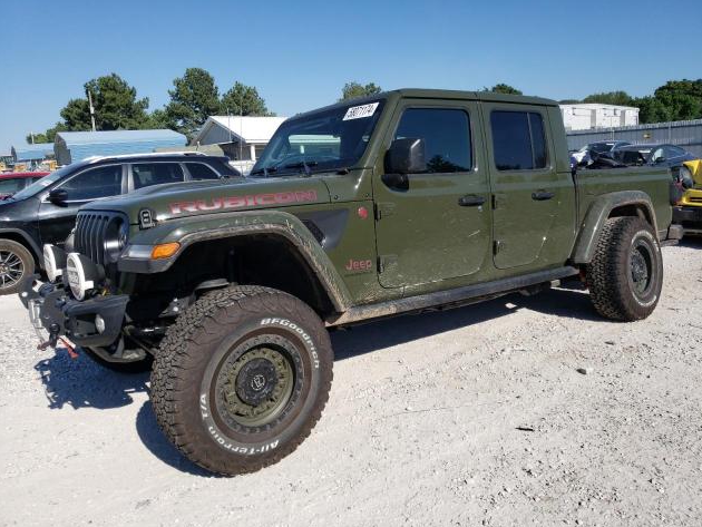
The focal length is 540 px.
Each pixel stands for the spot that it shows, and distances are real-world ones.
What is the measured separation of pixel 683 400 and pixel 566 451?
1.04 meters

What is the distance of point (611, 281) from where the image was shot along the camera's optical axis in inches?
181

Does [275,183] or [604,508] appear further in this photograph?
[275,183]

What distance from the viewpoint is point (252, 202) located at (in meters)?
2.91

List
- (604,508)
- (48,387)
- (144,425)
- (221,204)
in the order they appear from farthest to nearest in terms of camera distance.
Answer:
1. (48,387)
2. (144,425)
3. (221,204)
4. (604,508)

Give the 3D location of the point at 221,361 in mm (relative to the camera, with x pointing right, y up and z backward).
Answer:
(-638, -483, -2666)

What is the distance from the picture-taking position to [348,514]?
2403mm

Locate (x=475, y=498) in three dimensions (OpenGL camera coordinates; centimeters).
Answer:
(56, -107, -245)

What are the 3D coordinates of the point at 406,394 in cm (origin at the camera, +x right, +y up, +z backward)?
(37, -87, -360)

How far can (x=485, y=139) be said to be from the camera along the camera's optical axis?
155 inches

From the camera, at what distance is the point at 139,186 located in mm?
7400

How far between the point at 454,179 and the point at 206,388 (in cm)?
212

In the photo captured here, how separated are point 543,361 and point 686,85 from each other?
252 ft

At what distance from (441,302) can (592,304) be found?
2.36m

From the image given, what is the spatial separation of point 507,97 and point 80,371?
3988mm

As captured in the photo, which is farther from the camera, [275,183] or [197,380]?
[275,183]

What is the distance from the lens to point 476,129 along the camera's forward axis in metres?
3.89

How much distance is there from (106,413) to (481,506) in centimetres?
249

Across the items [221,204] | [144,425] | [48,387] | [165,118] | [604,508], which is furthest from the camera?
[165,118]

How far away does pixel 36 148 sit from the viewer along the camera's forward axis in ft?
151

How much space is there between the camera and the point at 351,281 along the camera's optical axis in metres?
3.27

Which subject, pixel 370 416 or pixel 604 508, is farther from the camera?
pixel 370 416

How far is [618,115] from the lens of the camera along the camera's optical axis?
54743 millimetres
